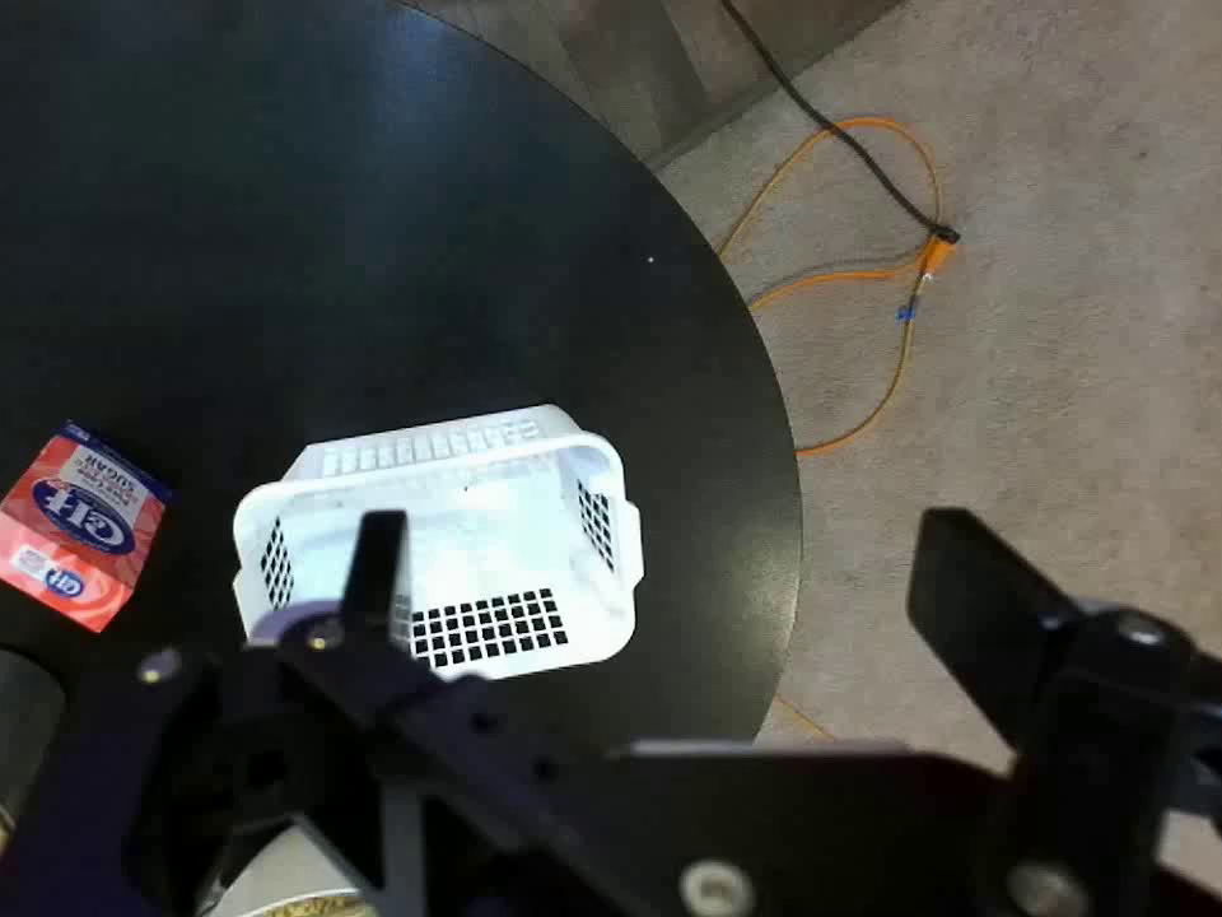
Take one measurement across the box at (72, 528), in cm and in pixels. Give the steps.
Physical size ≈ 9.8 cm
Opposite edges: (14, 486), (138, 575)
Apparent size = sqrt((138 - 14)^2 + (575 - 486)^2) = 153 px
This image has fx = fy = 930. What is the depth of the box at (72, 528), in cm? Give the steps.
Distance = focal length * physical size / apparent size = 930 * 9.8 / 153 = 59.6 cm
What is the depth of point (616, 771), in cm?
8.6
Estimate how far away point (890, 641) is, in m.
1.814
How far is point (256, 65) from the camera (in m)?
0.647
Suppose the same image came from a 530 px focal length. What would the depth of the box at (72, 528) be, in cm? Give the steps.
Distance = focal length * physical size / apparent size = 530 * 9.8 / 153 = 33.9 cm
